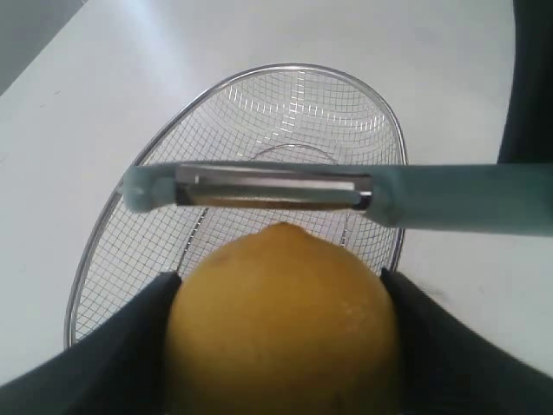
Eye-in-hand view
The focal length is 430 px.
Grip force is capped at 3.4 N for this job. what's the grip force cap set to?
The grip force cap is 3.4 N.
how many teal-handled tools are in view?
One
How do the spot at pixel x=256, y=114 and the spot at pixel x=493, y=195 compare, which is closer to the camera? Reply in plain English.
It's the spot at pixel x=493, y=195.
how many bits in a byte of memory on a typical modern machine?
Eight bits
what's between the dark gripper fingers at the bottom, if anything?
A rounded orange-brown object
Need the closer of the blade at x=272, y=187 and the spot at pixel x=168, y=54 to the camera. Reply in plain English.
The blade at x=272, y=187, by the look of it.
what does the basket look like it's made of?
Metal wire mesh
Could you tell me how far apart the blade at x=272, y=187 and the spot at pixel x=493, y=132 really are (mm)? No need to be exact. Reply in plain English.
My estimate is 323 mm.
